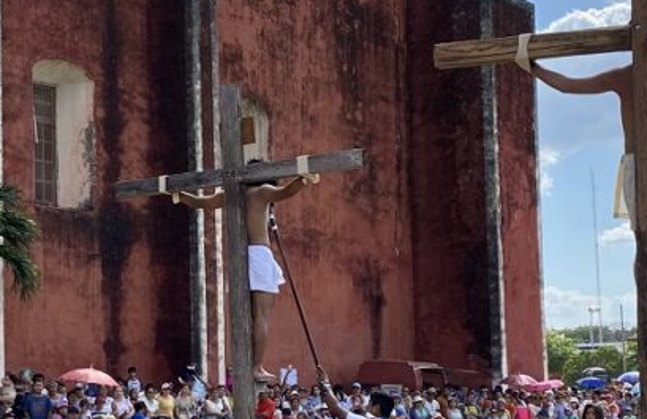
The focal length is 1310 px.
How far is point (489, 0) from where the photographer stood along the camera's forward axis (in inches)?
1249

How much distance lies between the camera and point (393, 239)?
30929 mm

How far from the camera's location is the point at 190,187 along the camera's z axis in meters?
9.02

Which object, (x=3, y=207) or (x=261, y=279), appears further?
(x=3, y=207)

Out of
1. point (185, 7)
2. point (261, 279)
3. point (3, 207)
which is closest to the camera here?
point (261, 279)

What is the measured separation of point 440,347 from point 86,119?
475 inches

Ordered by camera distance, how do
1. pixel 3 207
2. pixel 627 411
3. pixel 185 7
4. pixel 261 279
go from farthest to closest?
pixel 627 411 > pixel 185 7 > pixel 3 207 > pixel 261 279

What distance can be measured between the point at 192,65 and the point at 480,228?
9926 millimetres

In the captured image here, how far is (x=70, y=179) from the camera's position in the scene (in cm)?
2228

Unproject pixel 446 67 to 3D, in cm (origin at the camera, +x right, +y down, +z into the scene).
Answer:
(60, -70, 657)

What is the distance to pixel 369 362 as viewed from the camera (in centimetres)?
2880

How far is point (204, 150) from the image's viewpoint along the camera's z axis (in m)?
23.9

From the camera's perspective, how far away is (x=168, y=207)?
23.6 m

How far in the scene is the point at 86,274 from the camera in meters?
21.9

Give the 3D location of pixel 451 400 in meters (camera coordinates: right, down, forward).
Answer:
(2.37, 3.55, 24.52)

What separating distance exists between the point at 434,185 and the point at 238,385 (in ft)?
76.6

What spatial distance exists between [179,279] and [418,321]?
9345 millimetres

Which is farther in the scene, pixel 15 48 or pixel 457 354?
pixel 457 354

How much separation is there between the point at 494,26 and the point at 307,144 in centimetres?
659

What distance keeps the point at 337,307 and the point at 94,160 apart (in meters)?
7.97

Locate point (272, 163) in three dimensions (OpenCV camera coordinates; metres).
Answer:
(-0.34, -0.30, 8.74)

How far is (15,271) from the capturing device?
1898 cm

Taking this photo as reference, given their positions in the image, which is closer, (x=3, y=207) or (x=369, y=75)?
(x=3, y=207)
